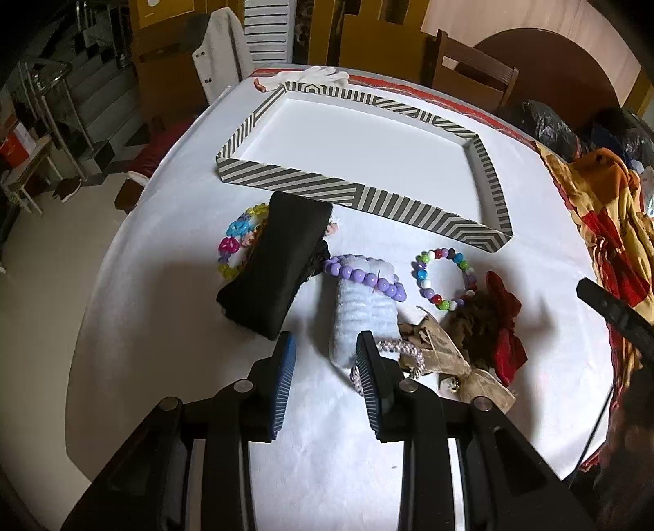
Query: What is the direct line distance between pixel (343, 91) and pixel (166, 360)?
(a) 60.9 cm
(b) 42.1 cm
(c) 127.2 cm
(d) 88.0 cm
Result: b
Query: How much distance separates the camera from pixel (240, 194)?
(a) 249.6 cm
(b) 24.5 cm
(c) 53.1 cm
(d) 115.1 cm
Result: b
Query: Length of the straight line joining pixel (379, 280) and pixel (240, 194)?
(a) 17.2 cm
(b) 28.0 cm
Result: a
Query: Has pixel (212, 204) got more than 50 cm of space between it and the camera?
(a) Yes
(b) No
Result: b
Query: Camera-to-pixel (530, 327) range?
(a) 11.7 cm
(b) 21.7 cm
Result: b
